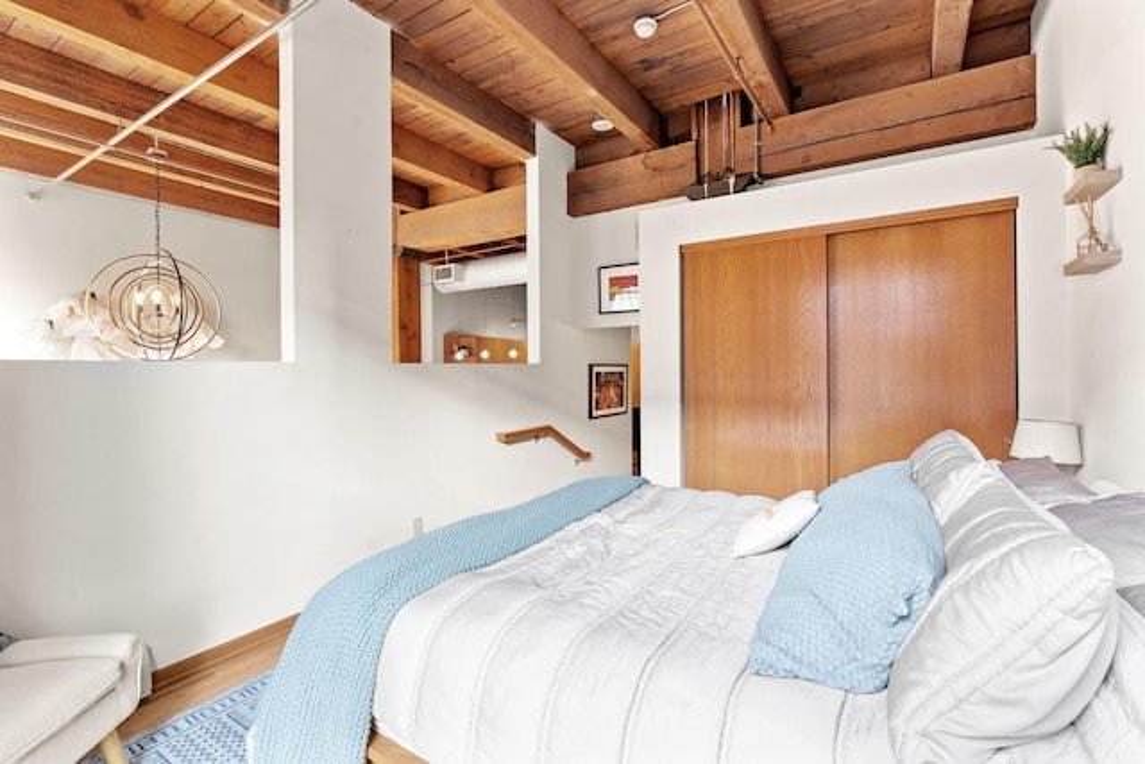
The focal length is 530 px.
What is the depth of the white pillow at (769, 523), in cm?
168.3
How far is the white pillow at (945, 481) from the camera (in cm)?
149.1
